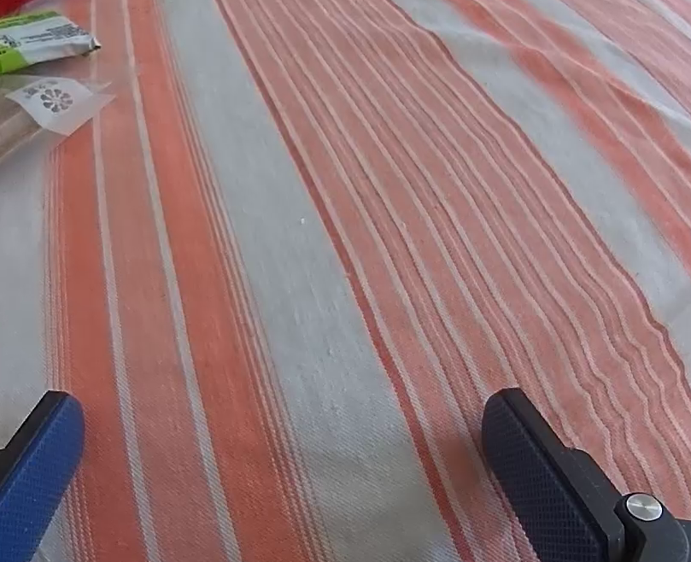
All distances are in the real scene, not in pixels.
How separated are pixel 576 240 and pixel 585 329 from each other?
0.102ft

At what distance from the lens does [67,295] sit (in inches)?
5.03

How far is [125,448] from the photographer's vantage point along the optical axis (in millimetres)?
107

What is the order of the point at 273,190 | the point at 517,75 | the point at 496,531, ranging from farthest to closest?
the point at 517,75
the point at 273,190
the point at 496,531

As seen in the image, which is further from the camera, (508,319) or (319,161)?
(319,161)

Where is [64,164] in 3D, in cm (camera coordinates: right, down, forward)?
(-9.3, -3.9, 15.5)

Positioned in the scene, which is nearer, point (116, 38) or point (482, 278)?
point (482, 278)

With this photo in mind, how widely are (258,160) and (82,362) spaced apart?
0.268 ft

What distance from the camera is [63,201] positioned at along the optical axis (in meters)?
0.147

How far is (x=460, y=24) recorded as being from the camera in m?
0.221

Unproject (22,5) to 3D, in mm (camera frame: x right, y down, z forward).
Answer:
(-168, -146, 212)

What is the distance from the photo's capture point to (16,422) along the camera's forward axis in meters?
0.106

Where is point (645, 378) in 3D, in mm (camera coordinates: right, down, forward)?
(82, 27, 125)

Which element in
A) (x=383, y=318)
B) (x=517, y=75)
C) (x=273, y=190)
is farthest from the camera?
(x=517, y=75)

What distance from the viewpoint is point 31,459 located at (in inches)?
3.13

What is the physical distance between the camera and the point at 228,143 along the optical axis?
164 mm

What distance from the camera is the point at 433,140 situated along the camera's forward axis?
0.562ft

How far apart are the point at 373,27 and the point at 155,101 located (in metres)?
0.102

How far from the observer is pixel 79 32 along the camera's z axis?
184 millimetres

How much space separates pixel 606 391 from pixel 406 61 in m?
0.144
